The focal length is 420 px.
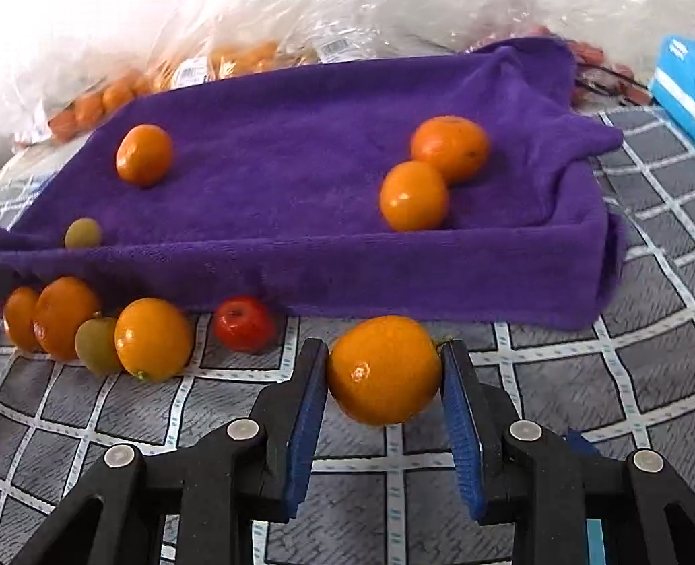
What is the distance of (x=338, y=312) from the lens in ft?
0.548

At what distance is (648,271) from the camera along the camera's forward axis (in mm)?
144

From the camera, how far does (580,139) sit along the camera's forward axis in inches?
6.37

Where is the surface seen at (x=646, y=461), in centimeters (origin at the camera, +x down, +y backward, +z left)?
(3.7, -6.1, -5.8)

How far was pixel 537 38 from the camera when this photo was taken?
9.84 inches

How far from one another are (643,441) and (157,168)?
0.298 m

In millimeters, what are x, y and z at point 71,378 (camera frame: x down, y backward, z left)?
(49, -165, 134)

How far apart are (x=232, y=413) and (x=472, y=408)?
9.6cm

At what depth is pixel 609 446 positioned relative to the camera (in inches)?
4.32

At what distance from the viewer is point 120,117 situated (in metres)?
0.296

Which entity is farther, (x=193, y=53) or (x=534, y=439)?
(x=193, y=53)

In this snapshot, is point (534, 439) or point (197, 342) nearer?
point (534, 439)

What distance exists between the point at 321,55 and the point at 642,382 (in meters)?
0.326

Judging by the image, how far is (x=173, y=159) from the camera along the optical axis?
0.858 ft

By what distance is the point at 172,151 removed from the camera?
0.259m

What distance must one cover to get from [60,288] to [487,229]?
0.628 feet

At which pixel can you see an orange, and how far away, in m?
(384,370), 0.107 m

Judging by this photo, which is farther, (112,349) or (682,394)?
(112,349)
